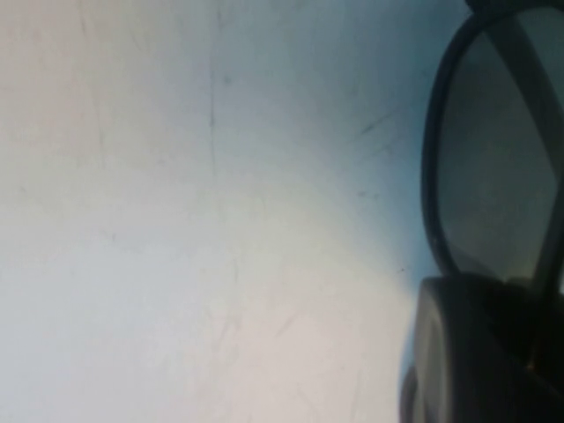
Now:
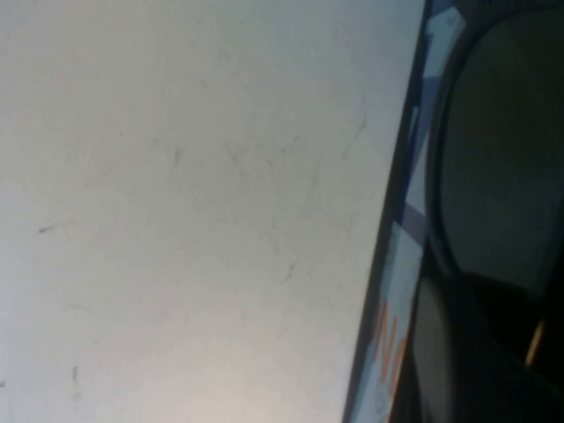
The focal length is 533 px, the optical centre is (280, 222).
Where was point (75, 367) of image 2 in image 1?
out of view
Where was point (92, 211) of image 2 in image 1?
out of view
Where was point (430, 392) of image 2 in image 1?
on the gripper
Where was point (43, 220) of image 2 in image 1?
out of view
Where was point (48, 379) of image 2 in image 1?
out of view
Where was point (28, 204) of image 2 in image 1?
out of view
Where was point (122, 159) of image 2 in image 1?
out of view
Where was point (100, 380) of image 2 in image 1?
out of view
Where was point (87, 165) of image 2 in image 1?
out of view
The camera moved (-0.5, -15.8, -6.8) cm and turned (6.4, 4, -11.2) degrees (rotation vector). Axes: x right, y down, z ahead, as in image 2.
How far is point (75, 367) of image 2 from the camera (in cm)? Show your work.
Match in image 1: out of view, so can't triangulate
Estimated depth ≈ 16.9 cm
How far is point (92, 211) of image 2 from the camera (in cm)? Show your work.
Match in image 1: out of view, so can't triangulate
Estimated depth ≈ 16.0 cm
